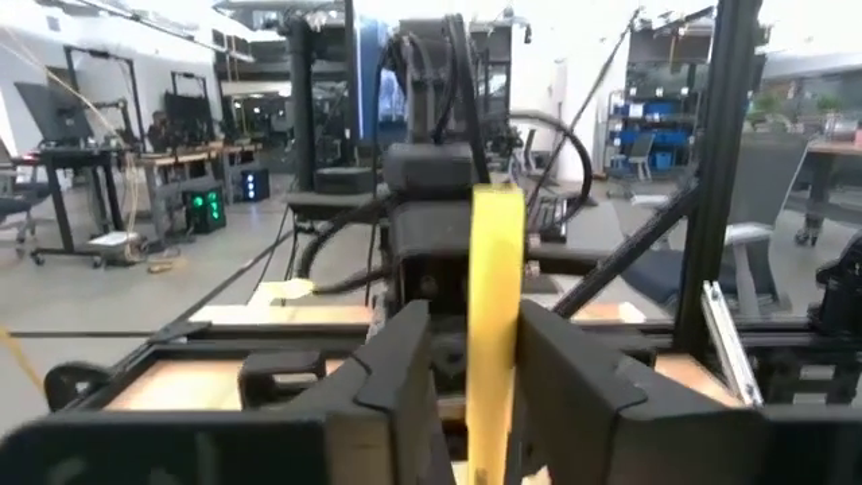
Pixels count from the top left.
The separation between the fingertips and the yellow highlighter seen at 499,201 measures 3 centimeters.
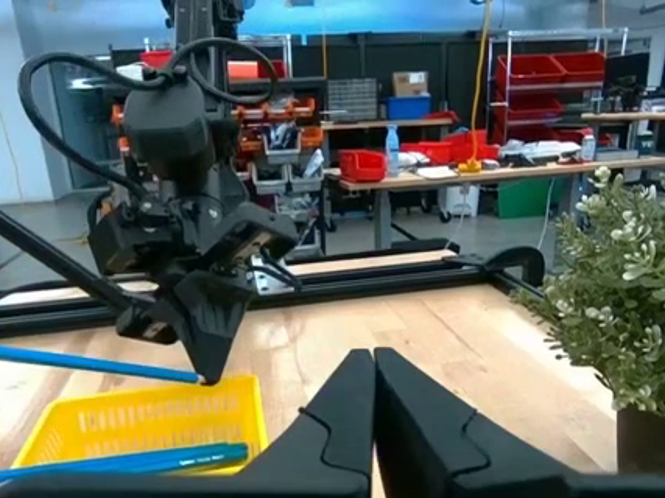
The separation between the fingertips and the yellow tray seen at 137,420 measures 32 centimeters.
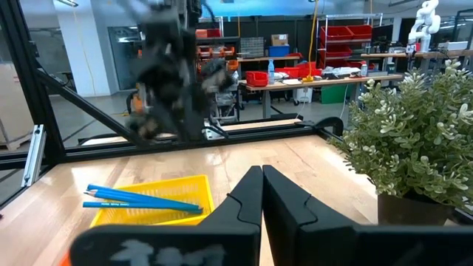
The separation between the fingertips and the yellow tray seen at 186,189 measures 30 centimeters.
